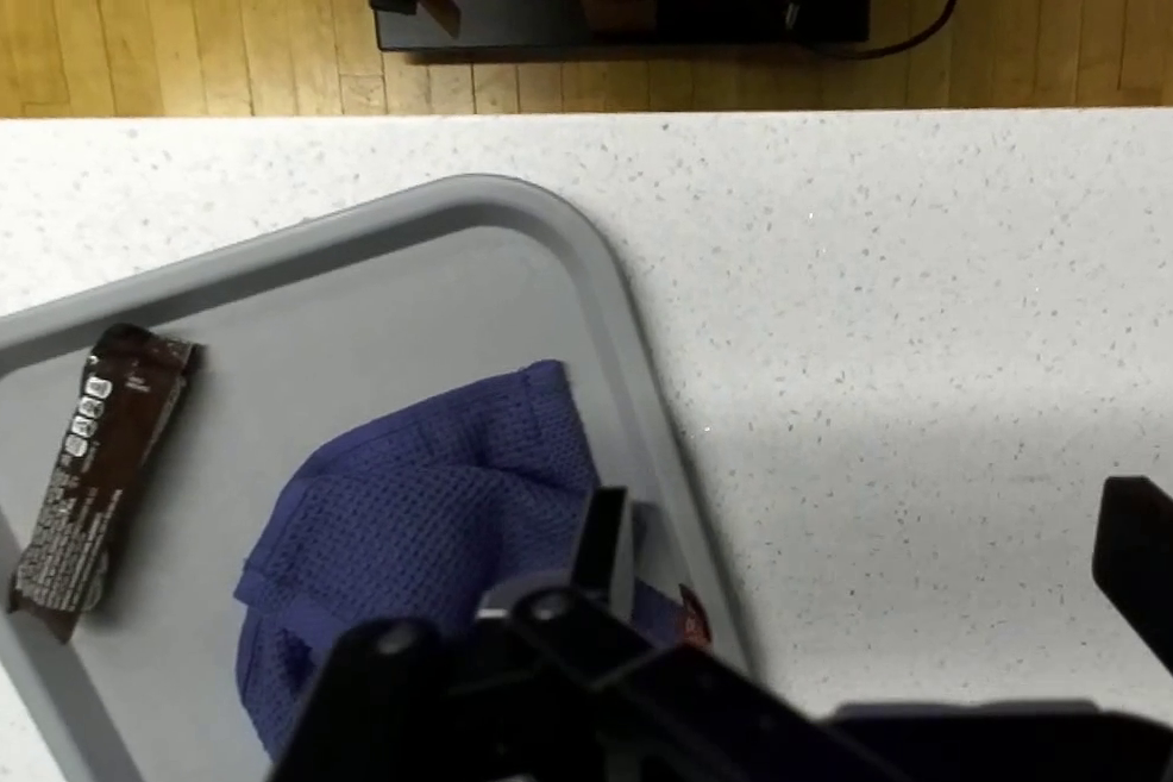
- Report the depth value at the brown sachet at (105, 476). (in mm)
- Its depth is about 347 millimetres.
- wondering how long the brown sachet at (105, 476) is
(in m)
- That's around 0.125 metres.
